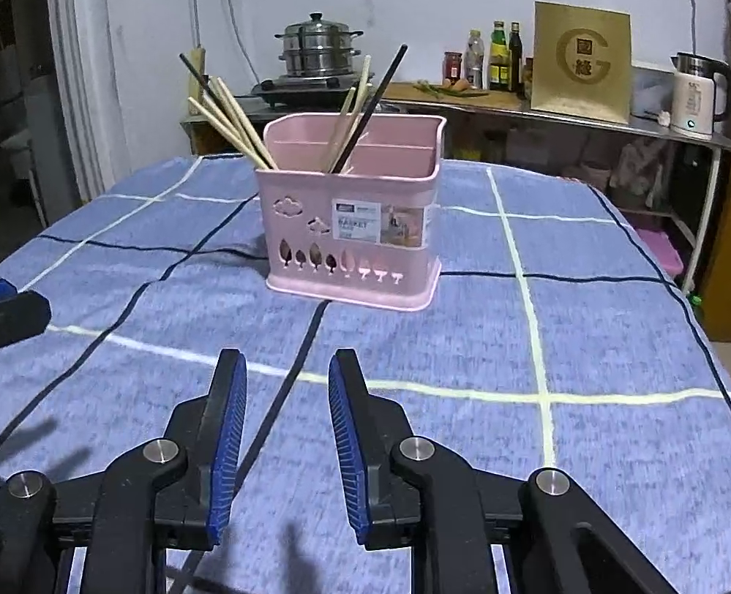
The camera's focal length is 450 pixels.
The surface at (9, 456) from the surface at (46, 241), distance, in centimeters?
Straight line: 38.2 cm.
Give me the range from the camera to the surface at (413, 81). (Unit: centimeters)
The surface at (413, 81) sits about 157.8 cm away.
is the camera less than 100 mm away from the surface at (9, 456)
no
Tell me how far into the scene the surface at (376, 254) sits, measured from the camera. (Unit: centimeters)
It's about 35.3 cm away.
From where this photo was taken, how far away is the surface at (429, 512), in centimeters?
I'd estimate 7.0 cm.
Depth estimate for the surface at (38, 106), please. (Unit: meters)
That's 1.452 m.
